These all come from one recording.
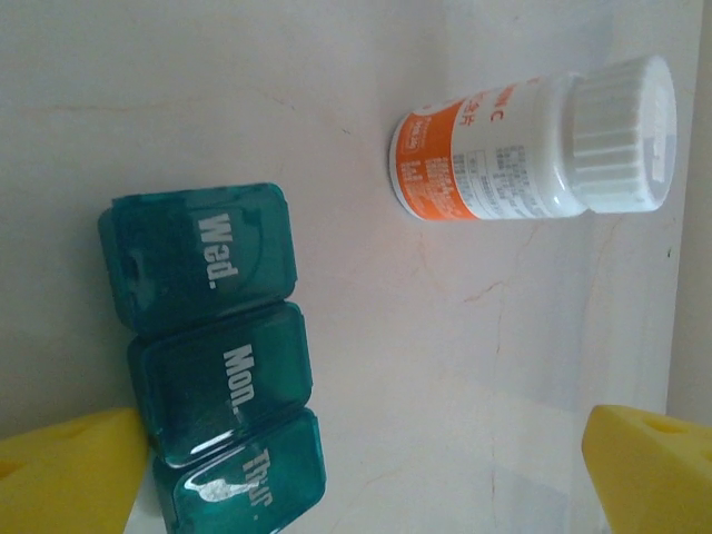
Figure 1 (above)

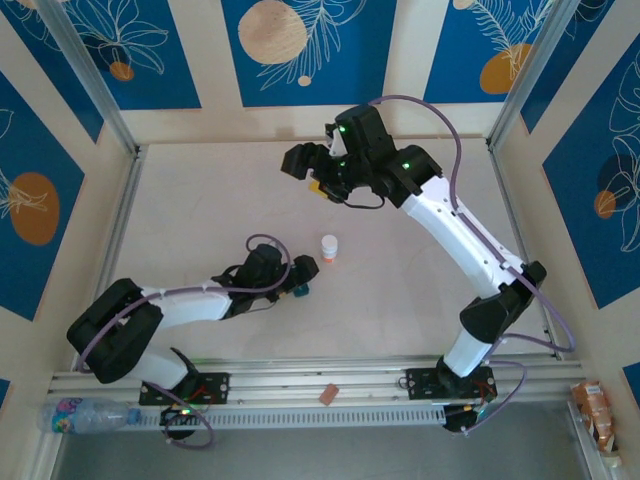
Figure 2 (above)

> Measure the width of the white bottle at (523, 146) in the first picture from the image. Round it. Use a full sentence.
In reality, the white bottle at (523, 146) in the first picture is 4cm wide.
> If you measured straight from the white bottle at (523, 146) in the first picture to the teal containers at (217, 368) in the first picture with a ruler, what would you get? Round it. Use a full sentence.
In the real scene, the white bottle at (523, 146) in the first picture and the teal containers at (217, 368) in the first picture are separated by 10cm, point to point.
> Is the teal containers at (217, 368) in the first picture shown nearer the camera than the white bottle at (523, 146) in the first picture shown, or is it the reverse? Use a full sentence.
Of the teal containers at (217, 368) in the first picture shown and the white bottle at (523, 146) in the first picture shown, the shallower in depth is the teal containers.
